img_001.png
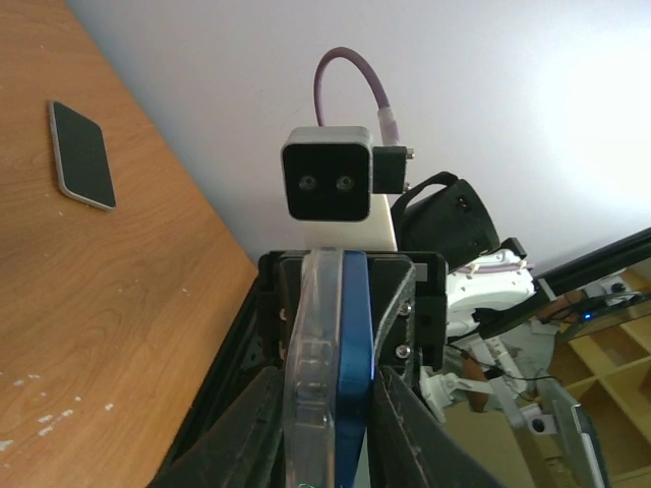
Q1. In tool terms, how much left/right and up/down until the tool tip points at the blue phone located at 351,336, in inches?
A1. 0.2 inches right and 0.5 inches up

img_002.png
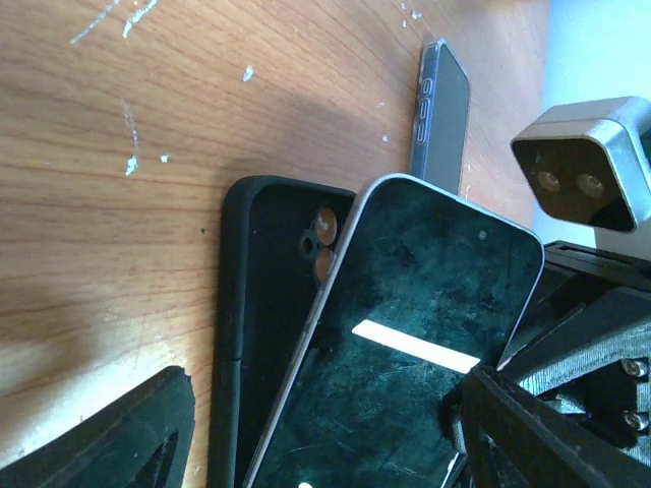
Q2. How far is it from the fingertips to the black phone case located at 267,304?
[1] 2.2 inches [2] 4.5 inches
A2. [1] 2.2 inches

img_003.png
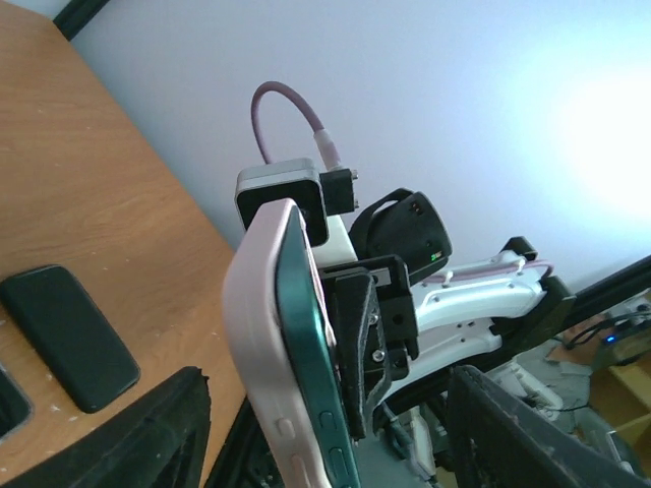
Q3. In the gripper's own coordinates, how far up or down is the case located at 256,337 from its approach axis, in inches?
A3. 0.6 inches up

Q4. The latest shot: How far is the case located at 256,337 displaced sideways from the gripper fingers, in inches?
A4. 0.6 inches left

